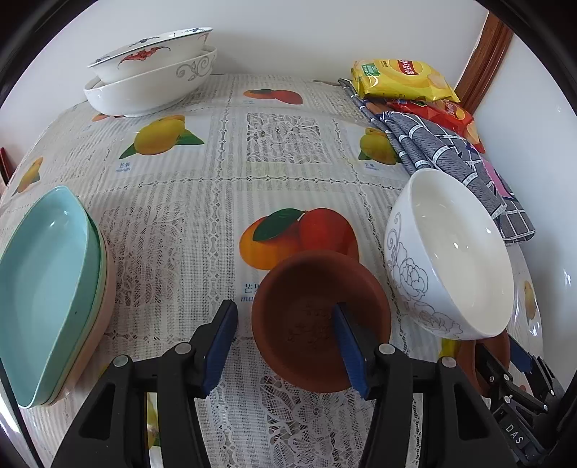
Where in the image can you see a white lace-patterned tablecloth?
[289,151]

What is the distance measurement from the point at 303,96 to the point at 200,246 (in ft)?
0.90

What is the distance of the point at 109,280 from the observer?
0.09 m

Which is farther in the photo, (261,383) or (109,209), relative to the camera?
(109,209)

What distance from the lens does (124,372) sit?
2.16 inches

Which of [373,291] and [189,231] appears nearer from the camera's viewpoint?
[373,291]

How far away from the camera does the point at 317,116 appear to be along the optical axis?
0.751 ft

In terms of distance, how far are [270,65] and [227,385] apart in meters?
0.46

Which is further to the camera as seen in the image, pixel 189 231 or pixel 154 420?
pixel 189 231

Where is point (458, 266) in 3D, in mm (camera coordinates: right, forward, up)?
(146, 145, -14)

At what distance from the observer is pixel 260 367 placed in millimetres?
111

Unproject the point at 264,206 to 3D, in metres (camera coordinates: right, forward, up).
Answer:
(-0.015, 0.160, 0.032)

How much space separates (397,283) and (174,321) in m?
0.13

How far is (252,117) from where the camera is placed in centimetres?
21.1

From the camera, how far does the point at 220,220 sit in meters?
0.15

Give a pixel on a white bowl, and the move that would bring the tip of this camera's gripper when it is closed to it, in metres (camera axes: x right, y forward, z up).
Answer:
[451,259], offset (0.140, 0.018, 0.027)

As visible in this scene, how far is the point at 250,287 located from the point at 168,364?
73 mm

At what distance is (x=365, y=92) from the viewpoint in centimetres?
26.9

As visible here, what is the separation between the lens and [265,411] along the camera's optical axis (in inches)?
3.86
